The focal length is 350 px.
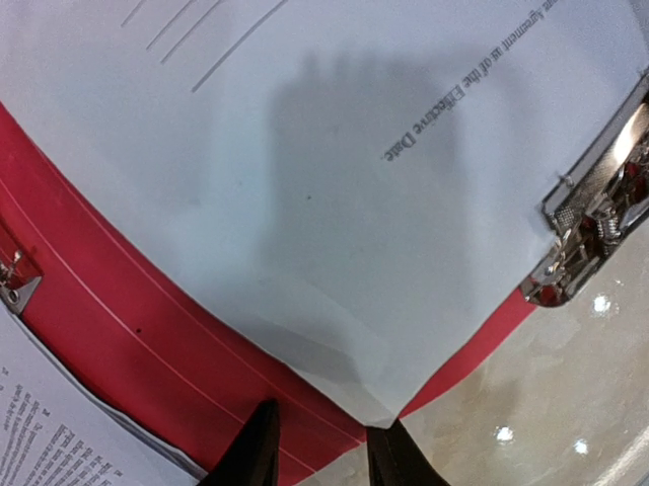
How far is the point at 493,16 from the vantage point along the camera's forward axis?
55 mm

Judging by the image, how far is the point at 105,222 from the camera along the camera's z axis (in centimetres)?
7.3

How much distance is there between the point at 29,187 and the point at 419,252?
9.8 cm

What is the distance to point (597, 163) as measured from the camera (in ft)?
0.208

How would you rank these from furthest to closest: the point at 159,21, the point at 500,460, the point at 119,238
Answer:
the point at 500,460
the point at 119,238
the point at 159,21

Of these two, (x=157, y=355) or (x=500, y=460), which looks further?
(x=500, y=460)

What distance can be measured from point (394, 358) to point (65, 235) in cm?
8.7

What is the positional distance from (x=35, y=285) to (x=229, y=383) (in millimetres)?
63

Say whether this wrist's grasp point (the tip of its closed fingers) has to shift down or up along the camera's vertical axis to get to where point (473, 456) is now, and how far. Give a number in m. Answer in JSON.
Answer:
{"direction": "down", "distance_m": 0.027}

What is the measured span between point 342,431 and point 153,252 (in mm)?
73

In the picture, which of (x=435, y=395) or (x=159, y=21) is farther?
(x=435, y=395)

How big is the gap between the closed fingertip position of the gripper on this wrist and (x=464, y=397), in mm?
44

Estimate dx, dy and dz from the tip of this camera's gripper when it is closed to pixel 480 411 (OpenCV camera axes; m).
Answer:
(0.051, 0.004, 0.002)

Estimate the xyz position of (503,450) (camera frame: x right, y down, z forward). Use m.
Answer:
(0.068, 0.080, 0.101)

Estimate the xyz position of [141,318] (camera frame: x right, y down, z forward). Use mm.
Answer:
(-47, 21, 80)

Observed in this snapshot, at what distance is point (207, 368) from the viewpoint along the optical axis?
8.4cm

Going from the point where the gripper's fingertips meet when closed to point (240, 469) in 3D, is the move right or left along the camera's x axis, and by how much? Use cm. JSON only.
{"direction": "left", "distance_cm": 1.7}

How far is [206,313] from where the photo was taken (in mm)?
80

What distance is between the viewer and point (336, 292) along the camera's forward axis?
0.223ft

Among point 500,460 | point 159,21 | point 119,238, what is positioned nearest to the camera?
point 159,21

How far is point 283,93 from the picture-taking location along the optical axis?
0.058 m

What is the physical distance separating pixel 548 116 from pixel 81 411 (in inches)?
6.00

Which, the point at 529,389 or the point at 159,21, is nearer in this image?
the point at 159,21

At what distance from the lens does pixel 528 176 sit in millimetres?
64

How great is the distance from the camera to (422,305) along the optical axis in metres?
0.071

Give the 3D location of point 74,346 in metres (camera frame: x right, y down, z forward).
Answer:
(-0.073, 0.032, 0.080)
